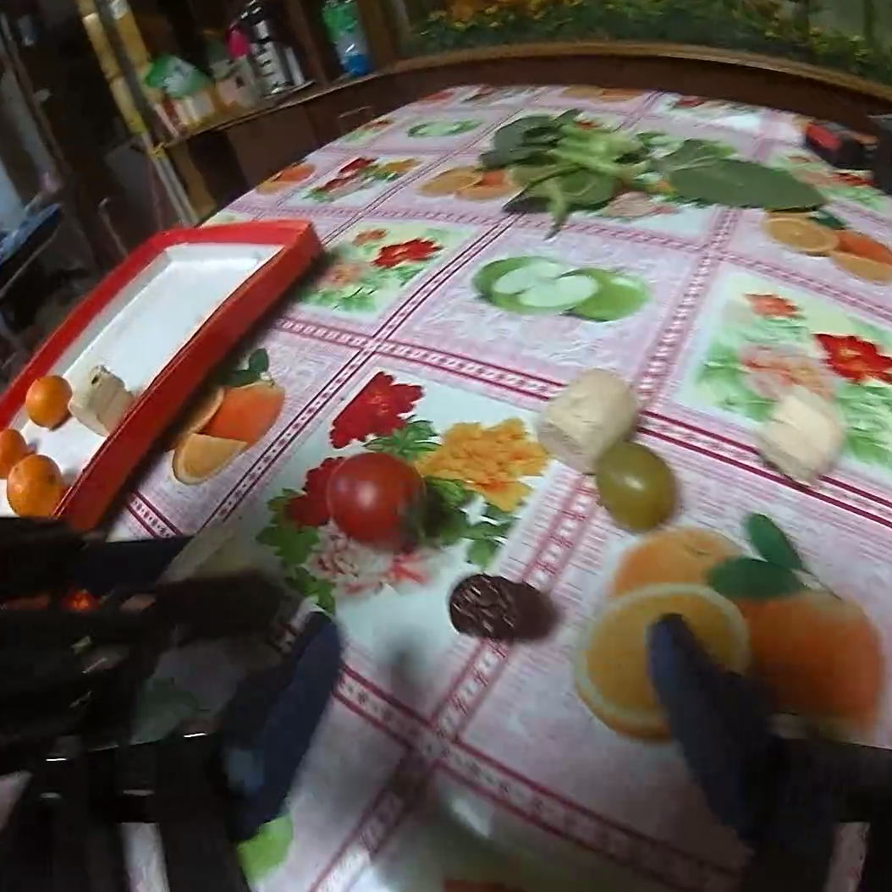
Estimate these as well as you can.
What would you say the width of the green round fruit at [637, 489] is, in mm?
22mm
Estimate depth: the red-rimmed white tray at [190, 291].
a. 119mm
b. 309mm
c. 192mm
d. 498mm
b
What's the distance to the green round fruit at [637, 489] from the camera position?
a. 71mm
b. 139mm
b
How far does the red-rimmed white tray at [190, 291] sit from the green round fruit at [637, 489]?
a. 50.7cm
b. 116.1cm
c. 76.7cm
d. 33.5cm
d
